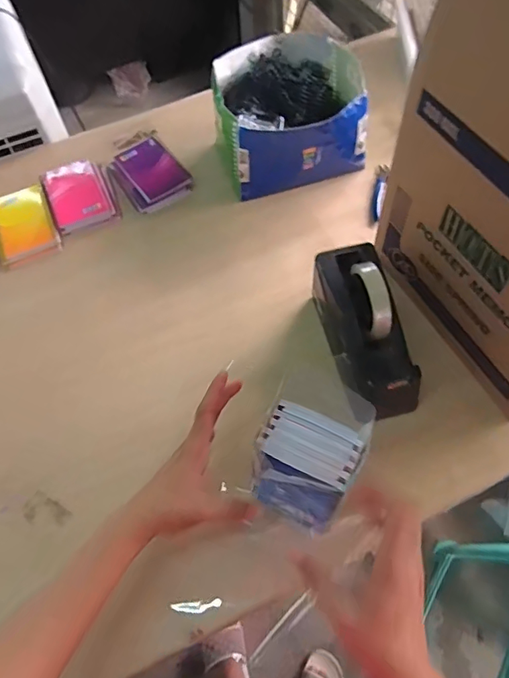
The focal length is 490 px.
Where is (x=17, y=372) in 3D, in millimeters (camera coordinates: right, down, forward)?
(-321, 45, 665)

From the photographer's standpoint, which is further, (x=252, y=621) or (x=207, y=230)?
(x=252, y=621)

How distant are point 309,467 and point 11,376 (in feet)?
1.457

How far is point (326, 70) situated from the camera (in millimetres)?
836

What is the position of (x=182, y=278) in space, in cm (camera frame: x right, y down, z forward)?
(-10.8, -9.0, 73.5)

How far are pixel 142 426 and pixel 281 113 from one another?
1.700 ft

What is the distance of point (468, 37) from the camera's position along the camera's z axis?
43.3 centimetres

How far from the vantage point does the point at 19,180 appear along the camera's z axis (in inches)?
37.09

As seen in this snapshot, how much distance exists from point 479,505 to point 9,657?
4.551 ft

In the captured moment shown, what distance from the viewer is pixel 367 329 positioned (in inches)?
22.87

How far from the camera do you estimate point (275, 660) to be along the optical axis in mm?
1251

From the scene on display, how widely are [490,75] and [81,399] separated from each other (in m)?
0.577

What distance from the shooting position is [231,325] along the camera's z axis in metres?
0.688

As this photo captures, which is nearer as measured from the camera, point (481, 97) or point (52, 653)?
point (52, 653)

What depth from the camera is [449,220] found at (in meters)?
0.536

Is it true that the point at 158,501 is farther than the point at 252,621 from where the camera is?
No

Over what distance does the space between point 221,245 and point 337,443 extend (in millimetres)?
411

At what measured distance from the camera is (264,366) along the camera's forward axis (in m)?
0.654

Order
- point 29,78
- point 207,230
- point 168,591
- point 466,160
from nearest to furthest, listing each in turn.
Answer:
point 466,160, point 168,591, point 207,230, point 29,78

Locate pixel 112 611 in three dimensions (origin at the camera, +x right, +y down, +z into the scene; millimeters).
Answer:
(-153, 293, 527)

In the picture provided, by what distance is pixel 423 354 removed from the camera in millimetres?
637

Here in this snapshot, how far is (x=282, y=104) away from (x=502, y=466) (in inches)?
23.46

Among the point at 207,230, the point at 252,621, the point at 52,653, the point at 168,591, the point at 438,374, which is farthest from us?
the point at 252,621
